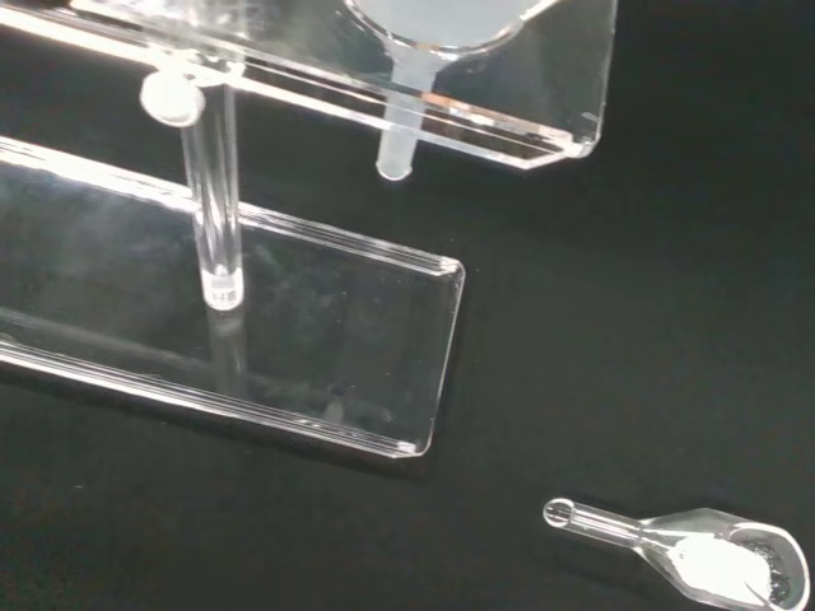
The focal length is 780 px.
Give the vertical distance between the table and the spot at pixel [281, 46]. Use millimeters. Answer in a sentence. Its height is 181 mm.
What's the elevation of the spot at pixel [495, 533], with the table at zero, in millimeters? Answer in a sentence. Its height is 0 mm.
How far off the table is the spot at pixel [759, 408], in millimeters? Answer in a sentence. Its height is 0 mm.
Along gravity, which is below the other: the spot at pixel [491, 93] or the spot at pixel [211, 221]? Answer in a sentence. It's the spot at pixel [211, 221].
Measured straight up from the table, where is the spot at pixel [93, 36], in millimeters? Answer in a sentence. Its height is 176 mm.
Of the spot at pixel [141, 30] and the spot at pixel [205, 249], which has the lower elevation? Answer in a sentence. The spot at pixel [205, 249] is lower.
